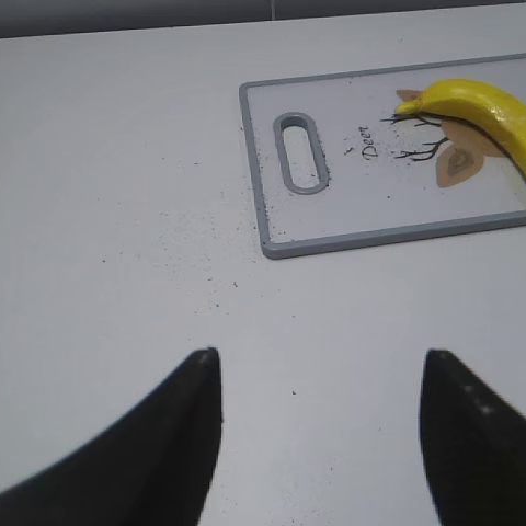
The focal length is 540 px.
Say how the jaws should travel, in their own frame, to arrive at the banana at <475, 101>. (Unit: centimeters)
14.4 centimeters right / 2.5 centimeters up / 40.7 centimeters forward
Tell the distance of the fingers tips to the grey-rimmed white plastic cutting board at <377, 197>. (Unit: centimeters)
approx. 35.0 centimeters
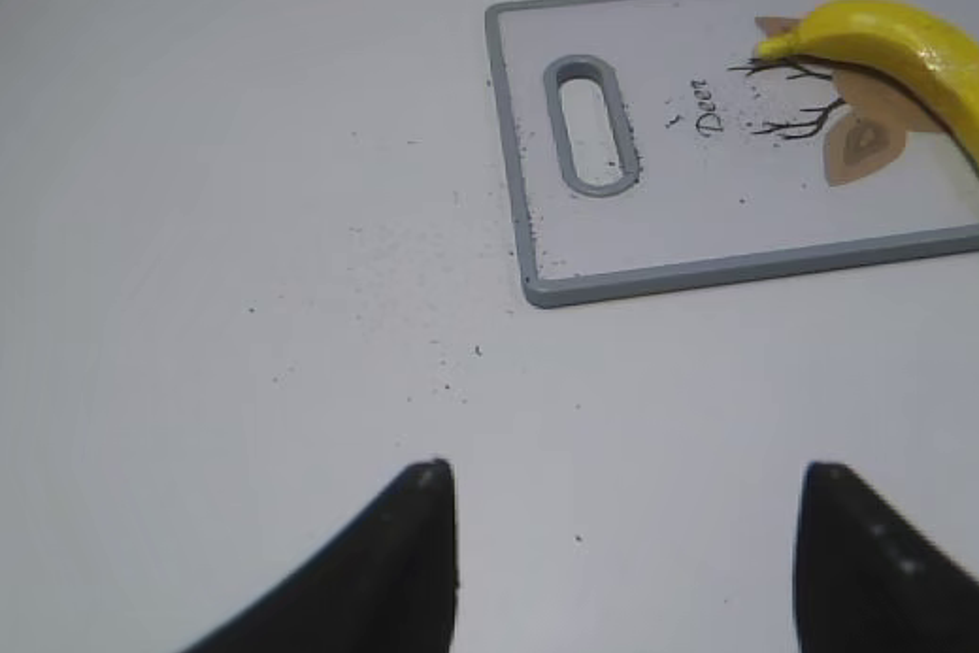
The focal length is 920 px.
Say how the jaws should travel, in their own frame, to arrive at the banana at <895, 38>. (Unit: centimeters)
14.6 centimeters right / 2.3 centimeters up / 40.5 centimeters forward
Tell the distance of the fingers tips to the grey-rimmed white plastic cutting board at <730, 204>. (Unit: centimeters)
approx. 34.9 centimeters
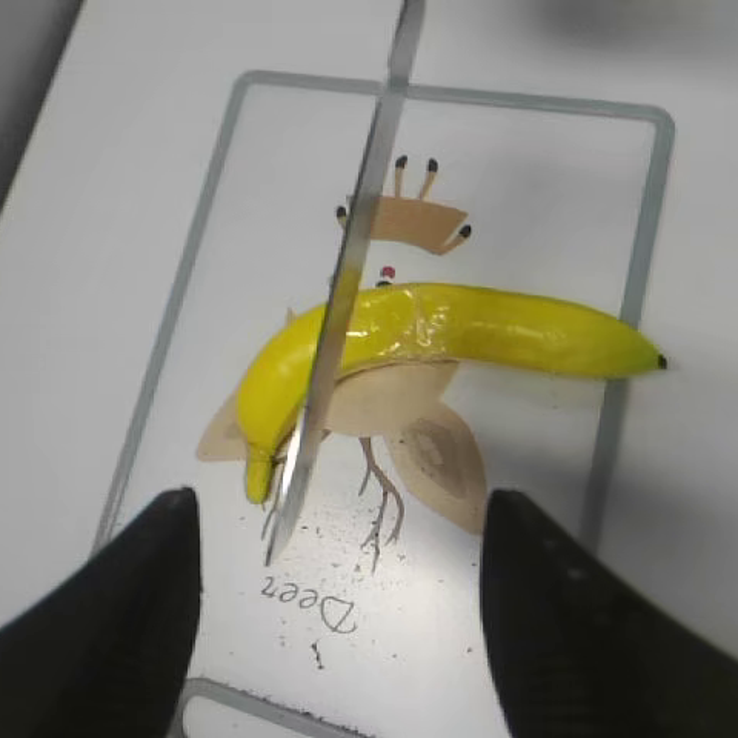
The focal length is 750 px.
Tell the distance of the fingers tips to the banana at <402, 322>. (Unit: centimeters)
approx. 20.6 centimeters
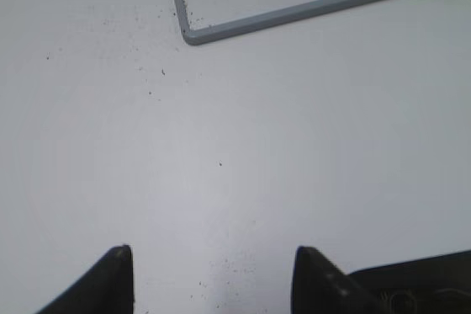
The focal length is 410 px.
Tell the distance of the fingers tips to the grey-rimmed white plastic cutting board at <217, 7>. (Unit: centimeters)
approx. 29.6 centimeters
